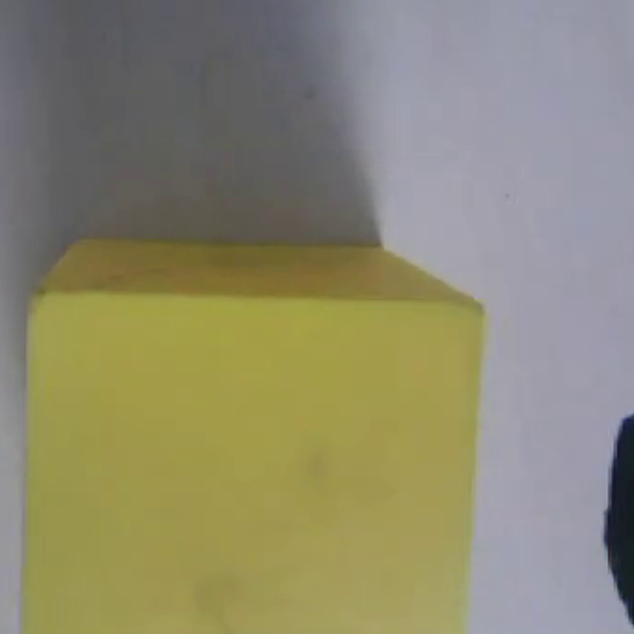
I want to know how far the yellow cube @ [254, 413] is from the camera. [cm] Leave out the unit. 11.8
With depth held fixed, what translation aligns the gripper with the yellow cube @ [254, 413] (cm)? left 0.2, up 1.0
